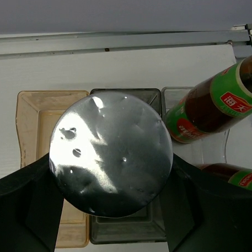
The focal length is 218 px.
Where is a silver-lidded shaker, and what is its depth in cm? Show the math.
Pixel: (110, 153)
Edges: (83, 99), (138, 210)
Size in pixels = sqrt((138 - 83)^2 + (210 - 99)^2) = 124 px
True size: about 5.4 cm
Depth = focal length * true size / size in pixels = 218 * 5.4 / 124 = 9.5 cm
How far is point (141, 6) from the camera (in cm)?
30.0
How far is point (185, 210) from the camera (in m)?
0.08
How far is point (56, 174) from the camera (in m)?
0.09
